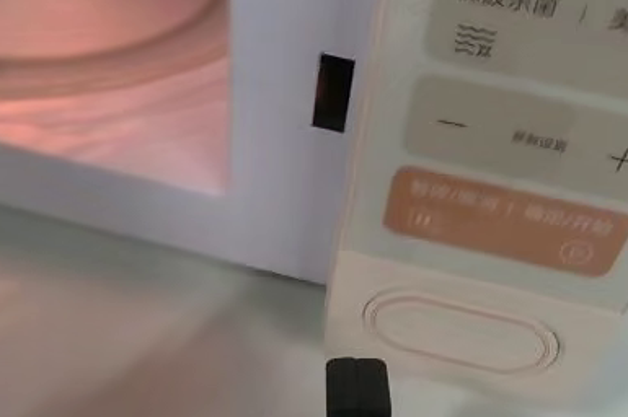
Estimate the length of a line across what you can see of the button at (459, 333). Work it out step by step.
Actual span ≈ 5.6 cm
Edge pixels: (365, 309), (551, 358)
Apparent span = √((551 − 365)² + (358 − 309)²) = 192 px
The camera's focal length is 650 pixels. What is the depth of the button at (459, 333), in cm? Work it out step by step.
Distance from the camera = focal length × actual span / apparent span = 650 × 5.6 / 192 = 19.0 cm
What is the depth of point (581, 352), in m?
0.18
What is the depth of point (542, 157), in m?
0.14
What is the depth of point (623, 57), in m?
0.13
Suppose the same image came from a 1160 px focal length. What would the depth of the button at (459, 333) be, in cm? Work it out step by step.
Distance from the camera = focal length × actual span / apparent span = 1160 × 5.6 / 192 = 33.8 cm
